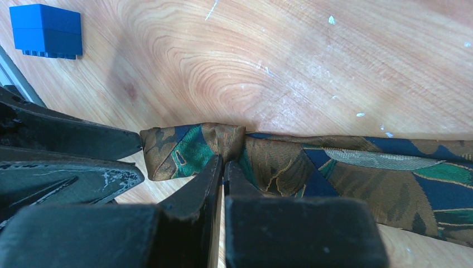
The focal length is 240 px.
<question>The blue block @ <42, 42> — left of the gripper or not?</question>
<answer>Yep</answer>
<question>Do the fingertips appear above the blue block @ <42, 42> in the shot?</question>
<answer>Nope</answer>
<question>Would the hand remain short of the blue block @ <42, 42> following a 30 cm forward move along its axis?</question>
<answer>Nope</answer>
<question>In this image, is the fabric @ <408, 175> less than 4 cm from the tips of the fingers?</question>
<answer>Nope</answer>
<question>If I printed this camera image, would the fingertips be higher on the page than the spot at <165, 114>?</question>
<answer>Nope</answer>
